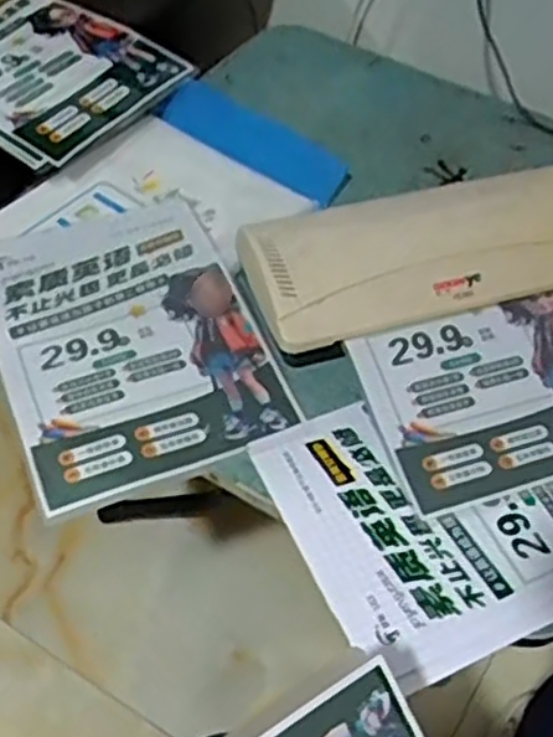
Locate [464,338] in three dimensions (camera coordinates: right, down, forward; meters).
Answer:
(0.160, -0.026, 0.696)

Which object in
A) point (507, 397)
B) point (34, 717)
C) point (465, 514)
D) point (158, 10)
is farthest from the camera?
point (158, 10)

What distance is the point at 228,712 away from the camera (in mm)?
939

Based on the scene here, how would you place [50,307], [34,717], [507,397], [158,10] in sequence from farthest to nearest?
[158,10] > [34,717] > [50,307] > [507,397]

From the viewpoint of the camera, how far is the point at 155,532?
1.103m

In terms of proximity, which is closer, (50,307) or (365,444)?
(365,444)

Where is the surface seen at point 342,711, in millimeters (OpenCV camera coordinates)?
(34, 177, 415)

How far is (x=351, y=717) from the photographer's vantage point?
415 millimetres

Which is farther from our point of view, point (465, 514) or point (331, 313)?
point (331, 313)

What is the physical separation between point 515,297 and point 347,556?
28.5cm

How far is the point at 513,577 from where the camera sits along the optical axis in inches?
22.69

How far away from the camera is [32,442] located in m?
0.636

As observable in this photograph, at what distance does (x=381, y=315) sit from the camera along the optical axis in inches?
27.78

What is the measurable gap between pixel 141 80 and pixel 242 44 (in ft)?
0.685

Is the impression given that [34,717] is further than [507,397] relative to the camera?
Yes

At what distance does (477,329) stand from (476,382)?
5.3cm

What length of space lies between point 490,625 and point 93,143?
0.628m

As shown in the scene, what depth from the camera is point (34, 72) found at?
894mm

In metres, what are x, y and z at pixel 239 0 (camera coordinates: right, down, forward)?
(-0.046, -0.471, 1.085)

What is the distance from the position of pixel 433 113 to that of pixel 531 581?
22.56 inches

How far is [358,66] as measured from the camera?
999mm

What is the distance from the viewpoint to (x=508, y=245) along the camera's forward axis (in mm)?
723

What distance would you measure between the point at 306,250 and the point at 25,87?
380 mm
